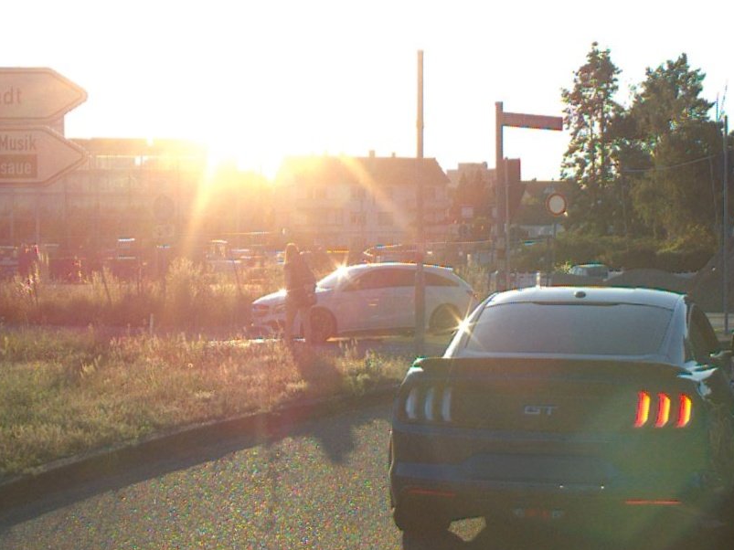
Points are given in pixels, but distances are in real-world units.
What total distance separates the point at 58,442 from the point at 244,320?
22566 mm

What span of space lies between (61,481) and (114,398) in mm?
4365

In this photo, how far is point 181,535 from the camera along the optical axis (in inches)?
342

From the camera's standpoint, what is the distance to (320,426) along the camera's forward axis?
14420 mm

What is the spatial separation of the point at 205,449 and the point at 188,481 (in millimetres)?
1265

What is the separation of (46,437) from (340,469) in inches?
89.0

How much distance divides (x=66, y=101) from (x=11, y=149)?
1.99 feet

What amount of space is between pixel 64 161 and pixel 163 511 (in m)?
4.18

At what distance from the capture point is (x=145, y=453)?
1136 centimetres

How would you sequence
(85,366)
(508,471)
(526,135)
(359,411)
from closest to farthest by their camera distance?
(508,471) → (359,411) → (85,366) → (526,135)

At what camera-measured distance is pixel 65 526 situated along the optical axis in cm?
910

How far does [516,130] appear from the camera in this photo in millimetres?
21088

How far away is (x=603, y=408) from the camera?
6.94 metres

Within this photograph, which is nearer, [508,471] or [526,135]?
[508,471]

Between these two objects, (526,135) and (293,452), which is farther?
(526,135)

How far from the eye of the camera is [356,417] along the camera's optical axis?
601 inches

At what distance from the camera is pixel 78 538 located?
877 centimetres

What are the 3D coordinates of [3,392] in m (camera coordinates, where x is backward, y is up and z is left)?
(-15.11, -1.12, 3.66)

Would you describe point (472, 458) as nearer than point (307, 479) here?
Yes

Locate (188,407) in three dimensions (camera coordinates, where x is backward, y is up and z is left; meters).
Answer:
(-14.06, -1.19, 1.67)

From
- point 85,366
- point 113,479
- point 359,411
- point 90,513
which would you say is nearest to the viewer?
point 90,513

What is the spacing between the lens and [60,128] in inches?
508

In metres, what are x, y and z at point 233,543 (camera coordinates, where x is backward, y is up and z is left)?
(-8.62, -1.48, 0.77)
